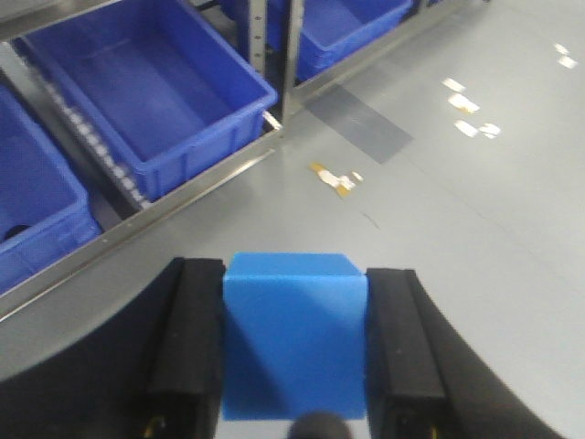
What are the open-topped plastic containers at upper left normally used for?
Storing or sorting small items
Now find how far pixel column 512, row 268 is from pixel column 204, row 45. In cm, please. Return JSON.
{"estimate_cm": 99.9}
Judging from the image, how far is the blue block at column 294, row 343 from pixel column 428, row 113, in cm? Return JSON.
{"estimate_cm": 154.4}
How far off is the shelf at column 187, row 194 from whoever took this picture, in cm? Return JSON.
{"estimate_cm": 107.8}
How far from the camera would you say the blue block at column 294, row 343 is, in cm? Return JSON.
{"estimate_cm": 11.8}
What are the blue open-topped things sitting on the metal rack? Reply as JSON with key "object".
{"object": "bins"}
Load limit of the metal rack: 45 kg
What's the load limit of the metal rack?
45 kg
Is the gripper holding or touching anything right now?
Yes, it has a blue block-shaped object between its black fingers.
